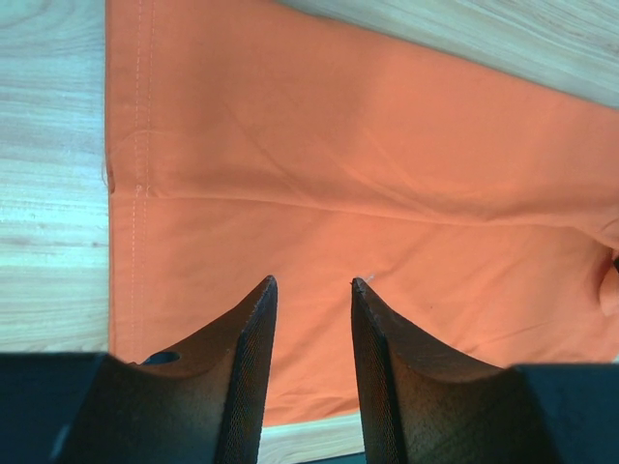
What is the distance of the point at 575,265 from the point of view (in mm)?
391

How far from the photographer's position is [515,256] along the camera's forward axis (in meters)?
0.35

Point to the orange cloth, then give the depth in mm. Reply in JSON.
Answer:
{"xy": [387, 145], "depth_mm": 256}

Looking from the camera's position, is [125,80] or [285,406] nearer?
[125,80]

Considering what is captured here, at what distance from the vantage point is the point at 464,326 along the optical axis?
377 mm

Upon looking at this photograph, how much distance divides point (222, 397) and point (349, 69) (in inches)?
8.24

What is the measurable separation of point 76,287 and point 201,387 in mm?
226

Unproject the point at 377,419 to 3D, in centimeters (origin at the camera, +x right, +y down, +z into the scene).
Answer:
(1.3, 4.0, 8.2)

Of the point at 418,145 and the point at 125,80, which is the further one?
the point at 418,145

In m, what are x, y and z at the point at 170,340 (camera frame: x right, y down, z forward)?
(-0.106, 0.077, 0.273)

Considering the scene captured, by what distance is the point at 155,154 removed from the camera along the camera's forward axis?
0.21 m

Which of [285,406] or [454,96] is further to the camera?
[285,406]

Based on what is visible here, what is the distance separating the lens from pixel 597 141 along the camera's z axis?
0.32 metres

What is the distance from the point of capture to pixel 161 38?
0.19m

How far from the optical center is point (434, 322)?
0.36 m

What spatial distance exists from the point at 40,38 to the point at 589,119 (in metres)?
0.37

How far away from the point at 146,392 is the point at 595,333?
1.911 ft

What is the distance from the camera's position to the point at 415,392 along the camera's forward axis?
0.178 feet
